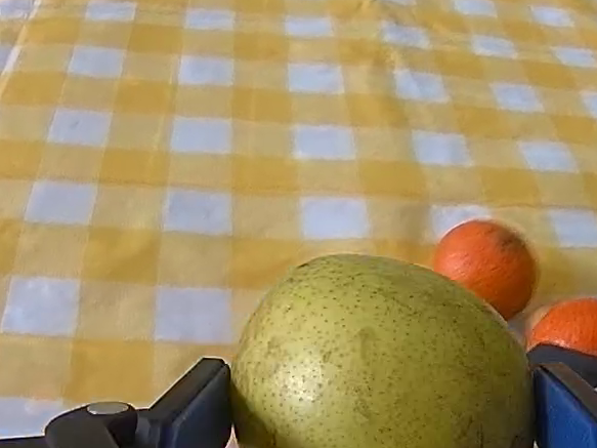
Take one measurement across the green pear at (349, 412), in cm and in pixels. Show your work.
Real size ≈ 5.5 cm
Edges: (230, 412), (532, 412)
Size in pixels = 532 - 230 = 302 px
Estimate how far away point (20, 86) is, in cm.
37.7
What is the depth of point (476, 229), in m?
0.321
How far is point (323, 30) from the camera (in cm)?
47.6
